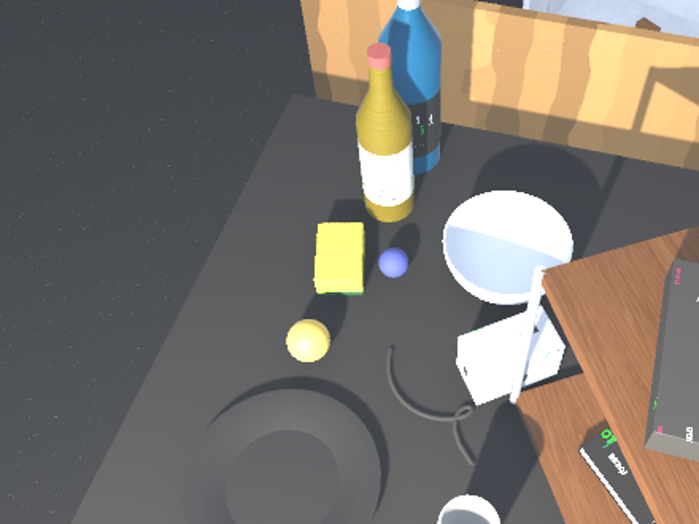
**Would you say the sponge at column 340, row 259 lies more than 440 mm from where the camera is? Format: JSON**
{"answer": true}

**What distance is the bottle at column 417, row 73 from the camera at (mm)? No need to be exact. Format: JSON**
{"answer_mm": 1061}

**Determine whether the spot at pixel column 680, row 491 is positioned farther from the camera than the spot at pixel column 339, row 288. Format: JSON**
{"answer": false}

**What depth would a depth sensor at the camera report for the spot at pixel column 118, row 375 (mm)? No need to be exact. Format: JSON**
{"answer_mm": 1798}

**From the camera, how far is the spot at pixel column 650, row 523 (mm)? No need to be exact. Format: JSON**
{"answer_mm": 867}

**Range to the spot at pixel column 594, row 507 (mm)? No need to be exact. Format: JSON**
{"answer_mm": 902}

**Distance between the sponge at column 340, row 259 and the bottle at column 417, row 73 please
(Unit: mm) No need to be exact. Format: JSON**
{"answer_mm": 279}

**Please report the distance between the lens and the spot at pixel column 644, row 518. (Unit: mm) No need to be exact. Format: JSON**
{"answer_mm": 871}

